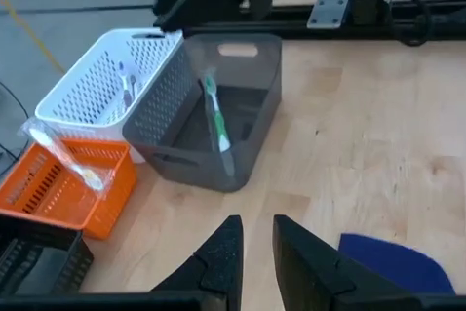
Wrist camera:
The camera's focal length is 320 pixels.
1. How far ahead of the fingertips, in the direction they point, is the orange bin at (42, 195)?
285 millimeters
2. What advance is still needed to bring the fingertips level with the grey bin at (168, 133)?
321 millimeters
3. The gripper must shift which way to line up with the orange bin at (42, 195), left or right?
left
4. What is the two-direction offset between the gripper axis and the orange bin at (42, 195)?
256 millimeters to the left, 118 millimeters down
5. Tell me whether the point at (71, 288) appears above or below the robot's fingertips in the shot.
below
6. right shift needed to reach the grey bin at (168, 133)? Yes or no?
no
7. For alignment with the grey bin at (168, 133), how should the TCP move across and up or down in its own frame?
89 millimeters to the left, 42 millimeters down
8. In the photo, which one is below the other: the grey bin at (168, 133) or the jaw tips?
the jaw tips
